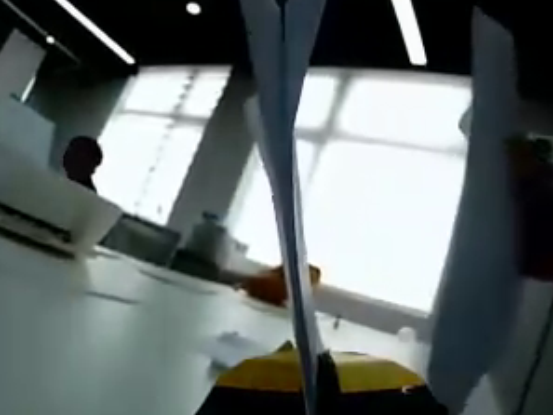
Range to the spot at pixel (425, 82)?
277.1 centimetres

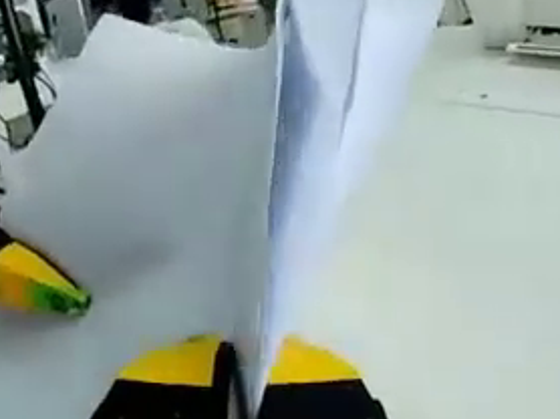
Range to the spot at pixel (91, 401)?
15.2 centimetres

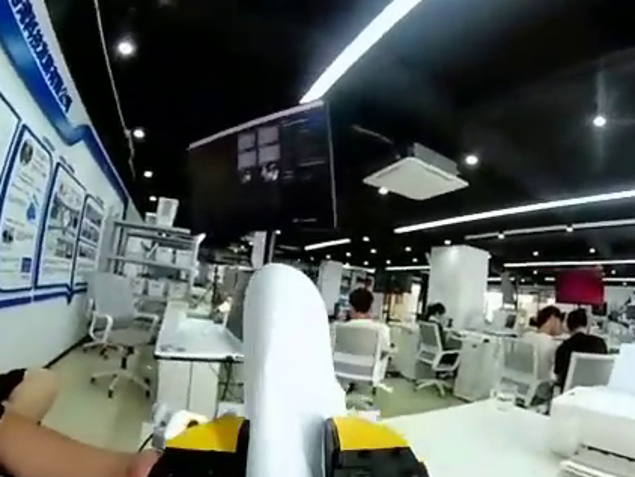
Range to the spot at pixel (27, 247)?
159.8 centimetres

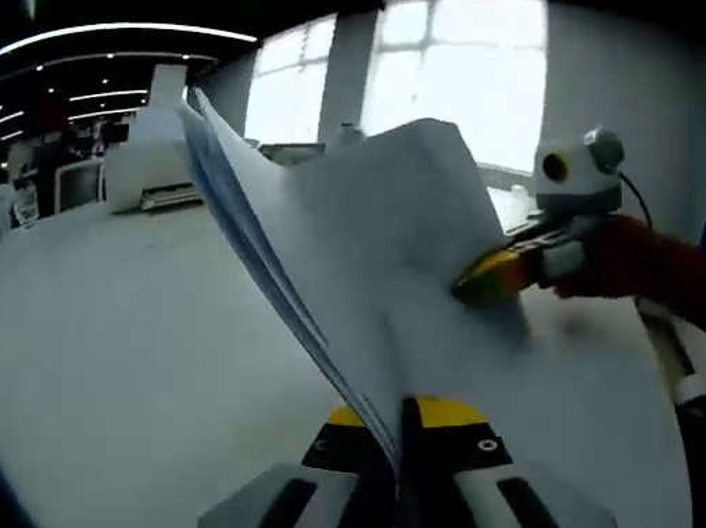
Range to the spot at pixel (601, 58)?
116.5 centimetres

